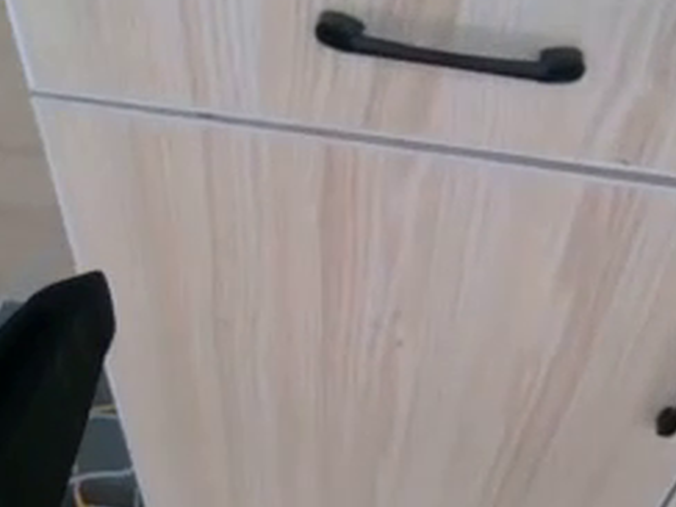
From the lens, pixel (530,137) is about 461 mm away.
The depth of the drawer handle located at (447,48) is 437 mm.
Measured from the camera, the closer of pixel (45,209) and pixel (106,78) is pixel (106,78).
Pixel (353,73) has a depth from the camera of 456 mm.
Pixel (95,20) lies at roughly 459 mm from the camera.
In this image, the depth of pixel (40,81) is roughly 489 mm.
Relative to the camera, pixel (90,120) sits at a depth of 503 mm.
